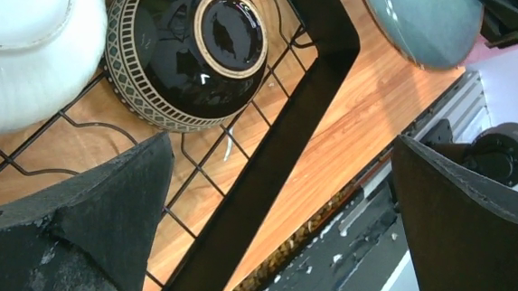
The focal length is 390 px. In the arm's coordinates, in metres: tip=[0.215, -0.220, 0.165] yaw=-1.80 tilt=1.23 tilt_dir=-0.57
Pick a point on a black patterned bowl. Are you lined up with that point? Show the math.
Black patterned bowl: pixel (186, 42)
Spot straight below the gripper: (128, 153)
Error right in the image ~ -0.002 m
Error up in the image ~ 0.057 m
Image right, in the arm's axes = (cos(yaw), sin(yaw)) = (cos(-1.80), sin(-1.80)) = (-0.227, -0.974)
Image up, in the arm's axes = (-sin(yaw), cos(yaw)) = (0.974, -0.227)
Move = error right * image right + error up * image up = -0.002 * (-0.227, -0.974) + 0.057 * (0.974, -0.227) = (0.056, -0.011) m
New position = tip + move = (0.215, -0.220) + (0.056, -0.011) = (0.271, -0.231) m
Length of the move = sqrt(0.056**2 + (-0.011)**2) = 0.057 m
Lined up (within 0.02 m)? 0.057 >= 0.02, so no
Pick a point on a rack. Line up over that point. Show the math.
Rack: pixel (234, 164)
Spot straight below the gripper: (128, 153)
Error right in the image ~ 0.080 m
Error up in the image ~ -0.005 m
Image right, in the arm's axes = (cos(yaw), sin(yaw)) = (cos(-1.80), sin(-1.80)) = (-0.227, -0.974)
Image up, in the arm's axes = (-sin(yaw), cos(yaw)) = (0.974, -0.227)
Move = error right * image right + error up * image up = 0.080 * (-0.227, -0.974) + (-0.005) * (0.974, -0.227) = (-0.023, -0.077) m
New position = tip + move = (0.215, -0.220) + (-0.023, -0.077) = (0.192, -0.297) m
Length of the move = sqrt((-0.023)**2 + (-0.077)**2) = 0.080 m
Already lined up (within 0.02 m)? 0.080 >= 0.02, so no
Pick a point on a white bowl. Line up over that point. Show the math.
White bowl: pixel (0, 1)
Spot straight below the gripper: (128, 153)
Error right in the image ~ -0.088 m
Error up in the image ~ 0.049 m
Image right, in the arm's axes = (cos(yaw), sin(yaw)) = (cos(-1.80), sin(-1.80)) = (-0.227, -0.974)
Image up, in the arm's axes = (-sin(yaw), cos(yaw)) = (0.974, -0.227)
Move = error right * image right + error up * image up = -0.088 * (-0.227, -0.974) + 0.049 * (0.974, -0.227) = (0.068, 0.075) m
New position = tip + move = (0.215, -0.220) + (0.068, 0.075) = (0.283, -0.145) m
Length of the move = sqrt(0.068**2 + 0.075**2) = 0.101 m
Already lined up (within 0.02 m)? 0.101 >= 0.02, so no
